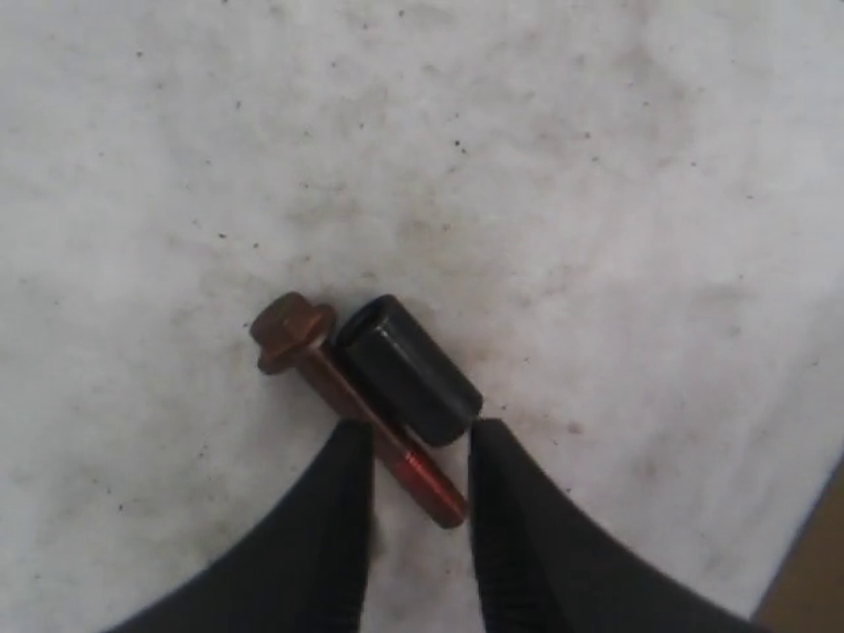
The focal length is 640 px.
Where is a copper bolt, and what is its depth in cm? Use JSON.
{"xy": [344, 392], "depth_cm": 14.2}
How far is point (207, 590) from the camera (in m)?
0.066
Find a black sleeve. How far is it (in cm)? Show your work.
Location: (405, 369)
Edge pixels: (355, 313), (462, 431)
Size in pixels = √((462 − 355)² + (431 − 313)²) = 159 px
True size ≈ 3.6 cm
Depth = focal length × true size ÷ size in pixels = 640 × 3.6 ÷ 159 = 14.5 cm
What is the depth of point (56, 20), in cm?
12.6
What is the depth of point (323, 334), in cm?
13.7
